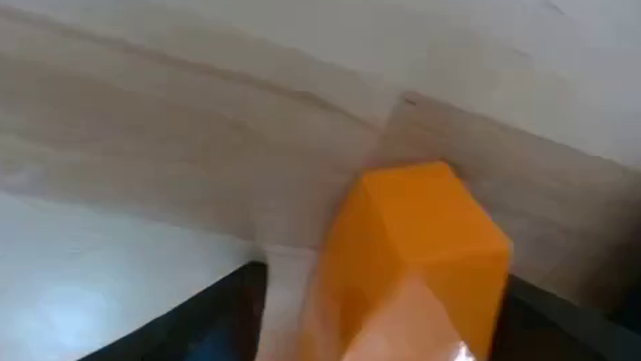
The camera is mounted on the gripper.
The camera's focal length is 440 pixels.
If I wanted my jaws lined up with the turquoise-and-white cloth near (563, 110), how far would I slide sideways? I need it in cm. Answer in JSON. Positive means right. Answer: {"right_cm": null}
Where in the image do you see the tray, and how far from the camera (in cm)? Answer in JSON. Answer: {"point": null, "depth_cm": null}
Tell me the gap between the fingertips and the orange block near (407, 299). I need it in cm. Answer in JSON. Answer: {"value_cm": 3.6}
